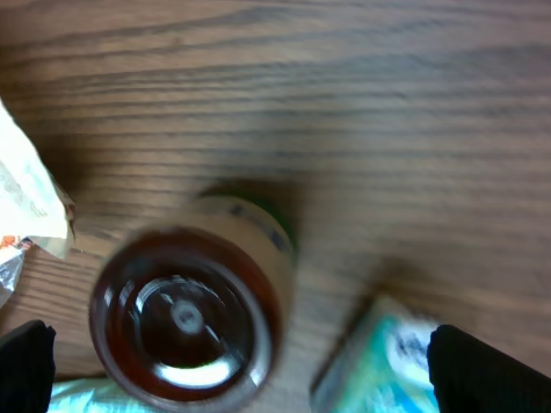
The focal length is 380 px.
Distance from camera: which is greater, point <447, 222> or the bottle seen at <186, 311>? Answer: The more distant is point <447, 222>.
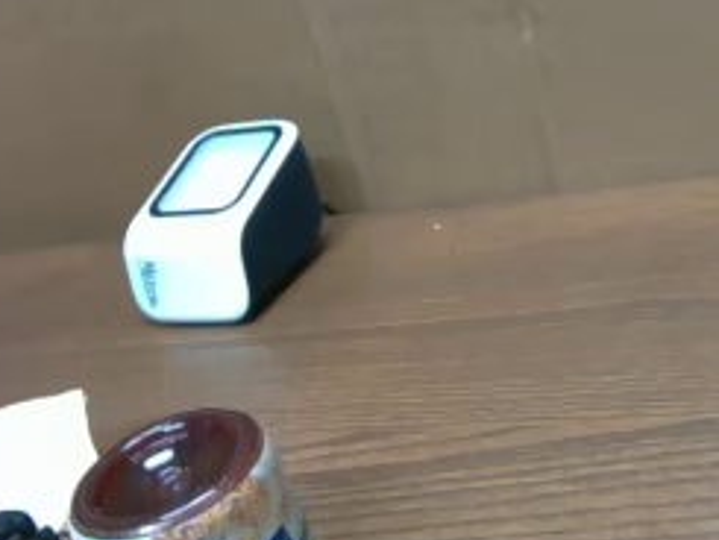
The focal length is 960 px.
Distance from camera: which is greater, the scanner seen at <221, 221> or point <294, 409>? Answer: The more distant is the scanner seen at <221, 221>.
